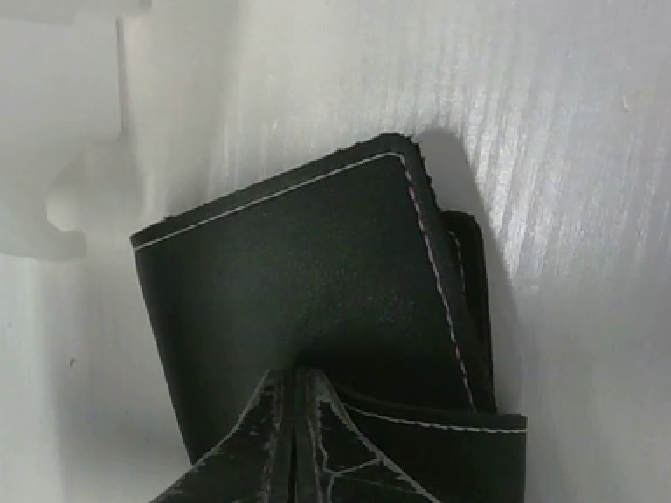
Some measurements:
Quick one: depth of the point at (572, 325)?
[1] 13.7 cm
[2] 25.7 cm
1
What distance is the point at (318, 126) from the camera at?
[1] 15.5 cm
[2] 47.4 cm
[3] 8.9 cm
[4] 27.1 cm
1
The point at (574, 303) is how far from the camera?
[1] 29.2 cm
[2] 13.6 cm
2
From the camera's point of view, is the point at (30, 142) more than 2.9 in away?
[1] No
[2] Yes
2
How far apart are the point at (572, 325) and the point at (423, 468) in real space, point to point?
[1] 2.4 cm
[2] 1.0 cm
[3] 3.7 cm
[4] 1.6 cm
3
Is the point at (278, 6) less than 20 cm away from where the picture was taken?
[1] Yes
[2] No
1
